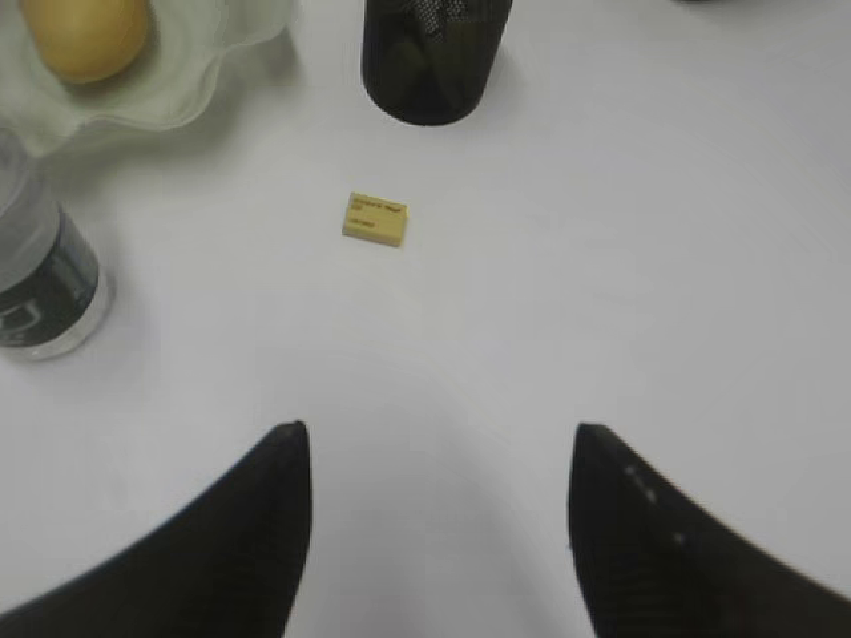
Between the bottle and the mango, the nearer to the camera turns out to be the bottle.
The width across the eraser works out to 3.2cm.
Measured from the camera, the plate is 33.8cm away.
